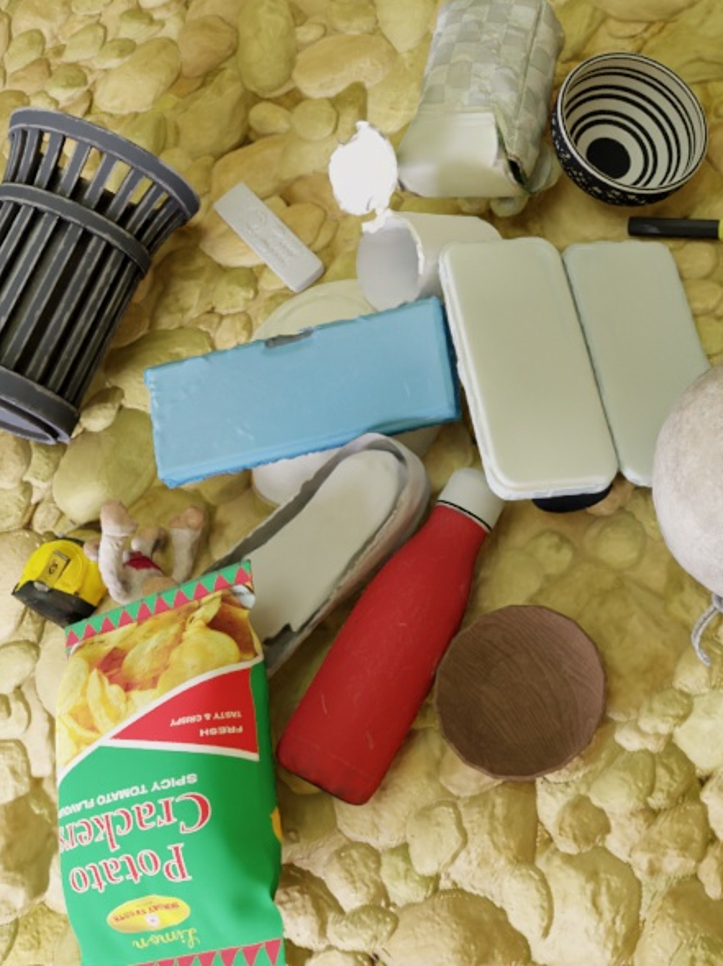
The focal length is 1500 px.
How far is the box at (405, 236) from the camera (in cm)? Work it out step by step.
Edge pixels: (361, 122), (497, 241)
Physical size across the line of sight ≈ 13.7 cm
Size in the image = sqrt((497 - 361)^2 + (241 - 122)^2) = 181 px
Distance from the camera = focal length * physical size / size in the image = 1500 * 13.7 / 181 = 113.5 cm
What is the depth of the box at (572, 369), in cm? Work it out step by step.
Edge pixels: (454, 359), (707, 359)
Physical size across the line of sight ≈ 17.8 cm
Size in the image = 707 - 454 = 253 px
Distance from the camera = focal length * physical size / size in the image = 1500 * 17.8 / 253 = 105.5 cm
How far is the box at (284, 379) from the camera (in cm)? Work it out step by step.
Edge pixels: (152, 427), (454, 357)
Physical size across the line of sight ≈ 22.5 cm
Size in the image = sqrt((454 - 152)^2 + (427 - 357)^2) = 310 px
Distance from the camera = focal length * physical size / size in the image = 1500 * 22.5 / 310 = 108.9 cm
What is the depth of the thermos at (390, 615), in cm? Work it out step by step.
Edge pixels: (485, 477), (313, 785)
Physical size across the line of sight ≈ 24.1 cm
Size in the image = sqrt((485 - 313)^2 + (785 - 477)^2) = 353 px
Distance from the camera = focal length * physical size / size in the image = 1500 * 24.1 / 353 = 102.4 cm
